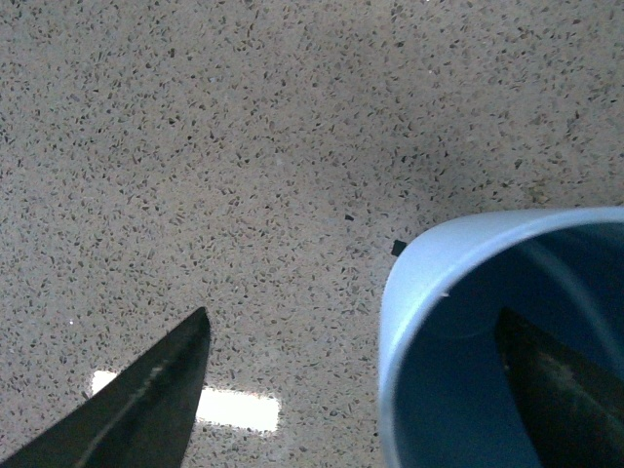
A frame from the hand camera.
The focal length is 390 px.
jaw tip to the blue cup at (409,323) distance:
4 cm.
